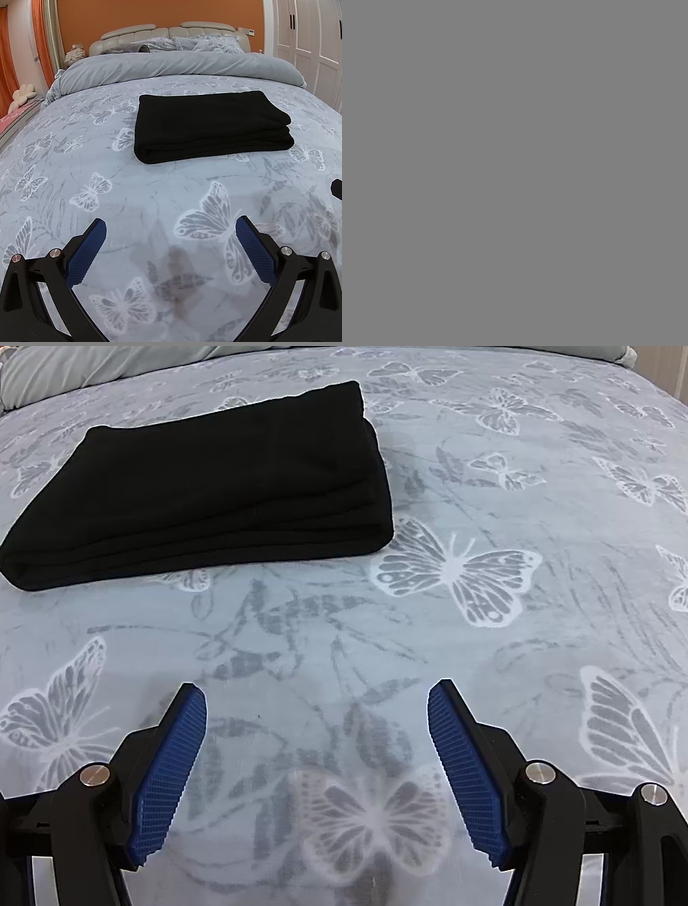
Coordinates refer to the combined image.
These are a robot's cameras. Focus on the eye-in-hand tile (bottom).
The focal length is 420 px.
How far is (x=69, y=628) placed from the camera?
0.245 m

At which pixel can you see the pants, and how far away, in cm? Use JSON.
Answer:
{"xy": [206, 490], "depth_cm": 25.7}

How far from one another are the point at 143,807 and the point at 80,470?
358 mm

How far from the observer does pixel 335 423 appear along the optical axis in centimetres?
29.1

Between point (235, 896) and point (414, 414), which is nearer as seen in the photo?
point (235, 896)

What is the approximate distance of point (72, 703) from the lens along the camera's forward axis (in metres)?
0.205

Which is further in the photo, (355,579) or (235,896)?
(355,579)

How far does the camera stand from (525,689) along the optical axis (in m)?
0.201

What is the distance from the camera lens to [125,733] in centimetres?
19.4

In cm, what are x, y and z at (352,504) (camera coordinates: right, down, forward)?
(0.6, -7.6, 25.9)

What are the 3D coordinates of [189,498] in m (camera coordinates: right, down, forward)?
(-0.101, -0.083, 0.254)

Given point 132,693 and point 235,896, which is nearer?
point 235,896

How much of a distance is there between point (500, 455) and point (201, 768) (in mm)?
363

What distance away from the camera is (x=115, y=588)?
0.266 m

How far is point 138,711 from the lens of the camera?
0.203 meters

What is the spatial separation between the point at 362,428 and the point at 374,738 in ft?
0.711

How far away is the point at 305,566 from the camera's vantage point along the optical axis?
27.0cm

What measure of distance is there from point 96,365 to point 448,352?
31.91 inches
